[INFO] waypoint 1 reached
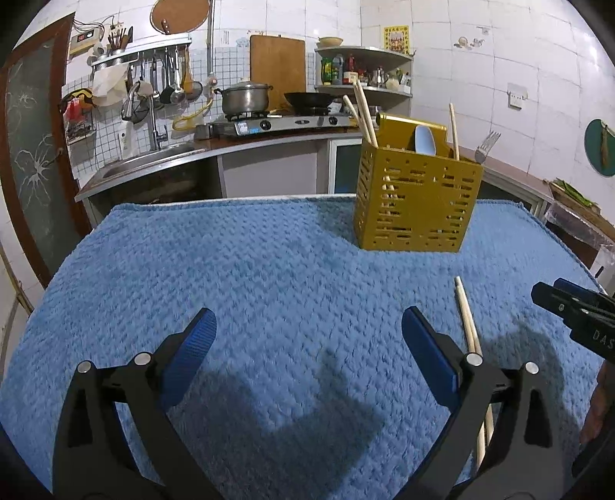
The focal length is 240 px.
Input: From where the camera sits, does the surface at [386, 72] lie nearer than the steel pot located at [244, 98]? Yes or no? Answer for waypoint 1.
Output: no
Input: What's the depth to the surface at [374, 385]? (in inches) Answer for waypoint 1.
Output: 5.9 in
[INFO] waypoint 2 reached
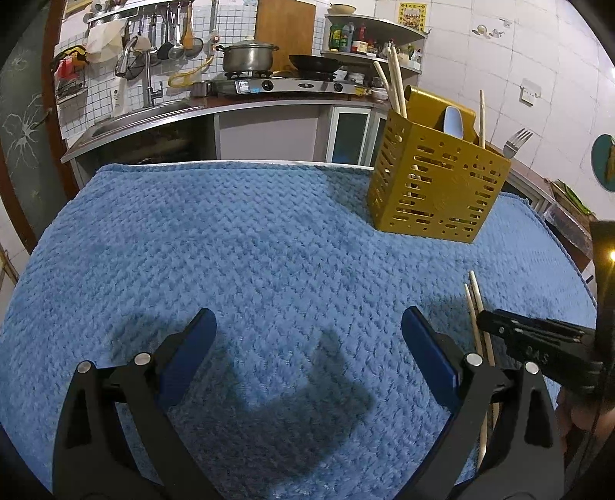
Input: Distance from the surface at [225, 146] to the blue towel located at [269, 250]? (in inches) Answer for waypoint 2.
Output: 33.6 in
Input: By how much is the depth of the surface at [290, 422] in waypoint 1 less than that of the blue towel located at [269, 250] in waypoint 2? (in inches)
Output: 3.8 in
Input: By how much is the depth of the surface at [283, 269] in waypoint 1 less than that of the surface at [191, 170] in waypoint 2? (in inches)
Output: 2.7 in
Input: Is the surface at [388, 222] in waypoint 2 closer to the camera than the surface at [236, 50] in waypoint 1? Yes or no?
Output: yes
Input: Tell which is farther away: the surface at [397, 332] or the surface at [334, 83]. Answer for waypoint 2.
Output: the surface at [334, 83]
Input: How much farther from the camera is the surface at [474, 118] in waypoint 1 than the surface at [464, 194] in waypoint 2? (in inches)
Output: 36.4 in
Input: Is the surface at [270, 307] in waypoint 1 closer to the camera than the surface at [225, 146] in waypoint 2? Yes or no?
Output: yes
